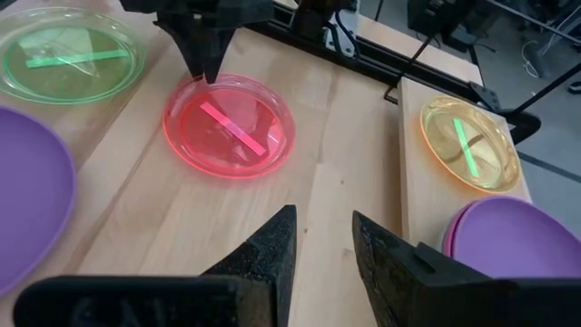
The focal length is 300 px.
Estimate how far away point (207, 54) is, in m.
0.332
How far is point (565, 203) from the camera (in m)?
1.842
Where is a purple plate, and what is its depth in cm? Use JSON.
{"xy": [37, 167], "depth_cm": 26.1}
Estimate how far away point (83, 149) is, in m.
0.291
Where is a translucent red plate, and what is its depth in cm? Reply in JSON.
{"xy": [229, 122], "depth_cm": 36.0}
